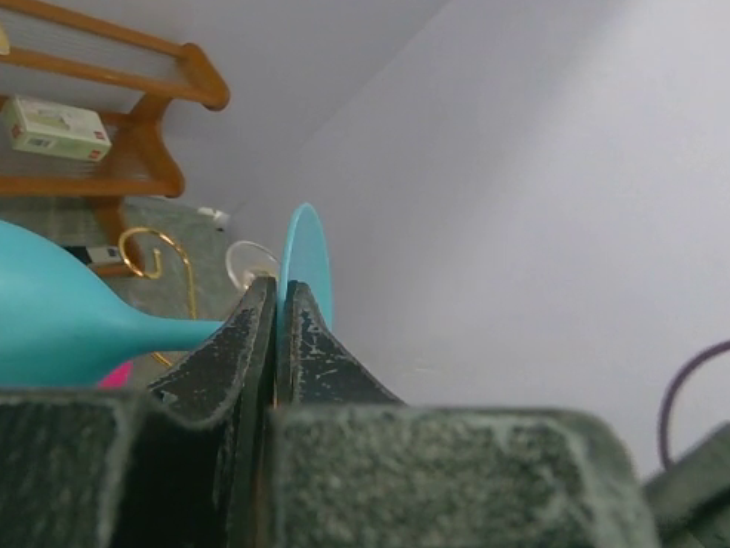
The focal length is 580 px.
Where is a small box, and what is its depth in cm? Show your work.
Position in the image: (42, 128)
Edges: (3, 120), (107, 137)
Size in the image = sqrt((107 - 3)^2 + (137 - 120)^2) = 105 px
True size ≈ 11.6 cm
Distance from the camera = focal length * true size / size in the image = 580 * 11.6 / 105 = 64.1 cm
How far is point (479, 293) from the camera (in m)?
0.870
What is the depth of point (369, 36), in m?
0.919
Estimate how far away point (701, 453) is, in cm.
26.7
